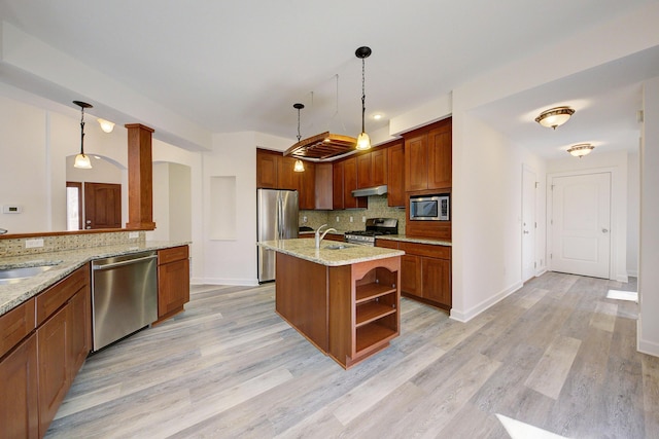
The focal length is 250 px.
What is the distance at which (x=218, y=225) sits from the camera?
4910 mm

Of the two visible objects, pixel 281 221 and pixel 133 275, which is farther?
pixel 281 221

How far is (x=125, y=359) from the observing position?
2176 mm

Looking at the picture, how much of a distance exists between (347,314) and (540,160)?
548 centimetres

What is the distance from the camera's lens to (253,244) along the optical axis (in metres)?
4.45

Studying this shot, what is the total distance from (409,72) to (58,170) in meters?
5.59

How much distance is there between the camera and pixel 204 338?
8.32 ft

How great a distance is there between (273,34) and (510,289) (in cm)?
462

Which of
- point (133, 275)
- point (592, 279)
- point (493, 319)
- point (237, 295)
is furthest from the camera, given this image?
point (592, 279)

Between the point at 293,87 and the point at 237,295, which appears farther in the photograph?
the point at 237,295

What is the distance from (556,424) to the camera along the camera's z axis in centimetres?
151

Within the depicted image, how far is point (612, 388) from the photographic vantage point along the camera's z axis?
1.80 metres

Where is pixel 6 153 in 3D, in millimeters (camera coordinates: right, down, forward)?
(-4673, -954, 3557)

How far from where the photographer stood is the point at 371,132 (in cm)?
452

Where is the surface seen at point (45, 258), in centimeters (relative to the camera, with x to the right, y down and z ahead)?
(-237, 33, 205)

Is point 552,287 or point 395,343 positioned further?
point 552,287

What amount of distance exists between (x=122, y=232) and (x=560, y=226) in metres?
7.73

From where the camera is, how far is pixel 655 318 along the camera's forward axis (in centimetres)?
217

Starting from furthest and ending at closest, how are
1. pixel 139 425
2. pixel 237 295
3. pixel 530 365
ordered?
1. pixel 237 295
2. pixel 530 365
3. pixel 139 425

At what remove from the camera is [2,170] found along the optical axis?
3529 mm

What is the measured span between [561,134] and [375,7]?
3.69 meters

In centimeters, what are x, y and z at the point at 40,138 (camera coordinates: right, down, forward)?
(-455, -128, 387)

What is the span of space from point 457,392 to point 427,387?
202mm
